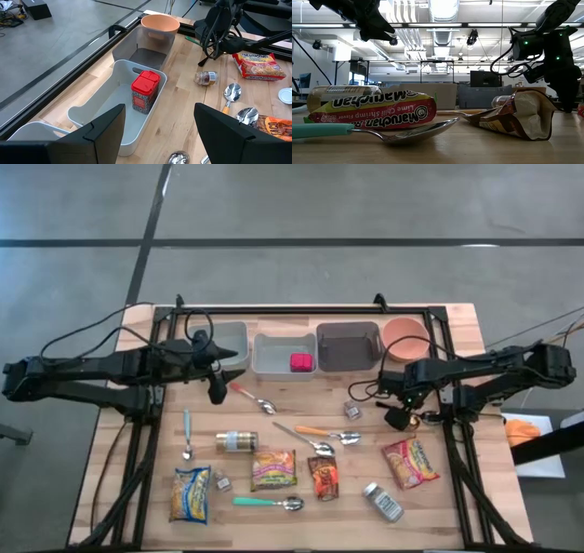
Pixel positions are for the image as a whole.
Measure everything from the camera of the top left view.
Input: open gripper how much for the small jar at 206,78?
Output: approx. 41 millimetres
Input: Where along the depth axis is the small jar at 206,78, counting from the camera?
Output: approx. 426 millimetres
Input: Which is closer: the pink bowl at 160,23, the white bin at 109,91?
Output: the white bin
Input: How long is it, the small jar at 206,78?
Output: approx. 62 millimetres
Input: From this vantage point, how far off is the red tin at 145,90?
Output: approx. 305 millimetres
